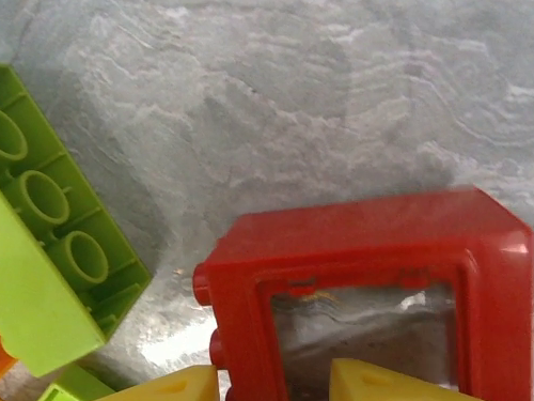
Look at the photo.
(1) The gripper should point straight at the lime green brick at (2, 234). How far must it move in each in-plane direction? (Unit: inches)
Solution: Move the gripper 2.0 inches to the left and 1.5 inches up.
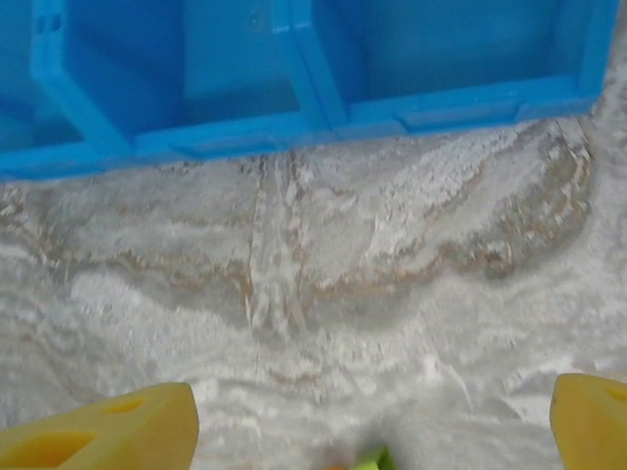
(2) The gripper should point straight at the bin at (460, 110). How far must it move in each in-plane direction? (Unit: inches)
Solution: Move the gripper 2.1 inches to the right and 0.8 inches up.
